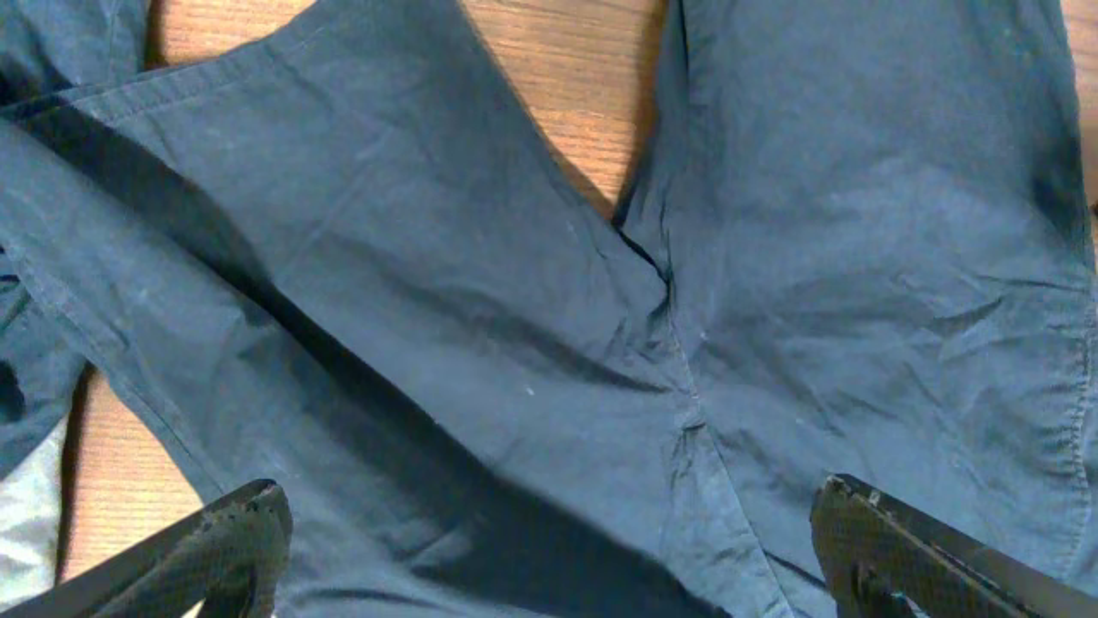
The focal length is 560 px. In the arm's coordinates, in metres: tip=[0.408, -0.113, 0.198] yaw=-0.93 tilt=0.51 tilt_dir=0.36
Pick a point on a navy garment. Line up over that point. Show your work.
Navy garment: pixel (551, 397)
Going straight down, the gripper lands at: (491, 383)
Error right in the picture: about 0.032 m
Error up in the picture: about -0.008 m
Picture right, in the arm's axes = (cos(yaw), sin(yaw)) = (cos(-0.93), sin(-0.93)) = (0.598, -0.802)
Picture up, in the arm's axes = (-sin(yaw), cos(yaw)) = (0.802, 0.598)
Move = error right * picture right + error up * picture up = 0.032 * (0.598, -0.802) + (-0.008) * (0.802, 0.598) = (0.013, -0.030) m
Target = tip + move = (0.408, -0.113) + (0.013, -0.030) = (0.421, -0.143) m
Distance to move = sqrt(0.013^2 + (-0.030)^2) = 0.033 m
Already lined up (within 0.02 m)? 0.033 >= 0.02, so no
